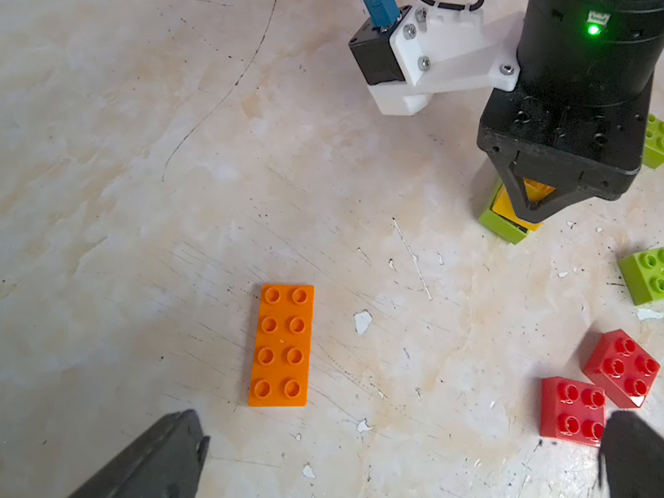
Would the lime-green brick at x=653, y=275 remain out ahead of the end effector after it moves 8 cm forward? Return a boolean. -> true
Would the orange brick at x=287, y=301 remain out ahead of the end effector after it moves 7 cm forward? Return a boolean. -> true
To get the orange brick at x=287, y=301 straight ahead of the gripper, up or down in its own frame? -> down
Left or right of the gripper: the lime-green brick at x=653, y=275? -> right
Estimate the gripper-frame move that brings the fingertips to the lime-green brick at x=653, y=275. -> right 18.0 cm, down 9.6 cm, forward 18.1 cm
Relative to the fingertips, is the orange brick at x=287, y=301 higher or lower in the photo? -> higher
